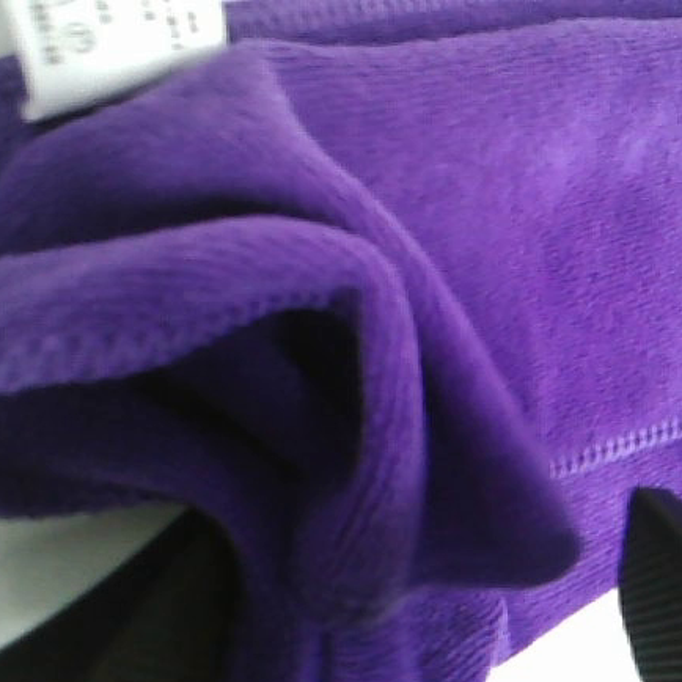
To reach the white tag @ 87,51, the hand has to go left.
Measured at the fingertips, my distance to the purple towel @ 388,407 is 4.2 cm.
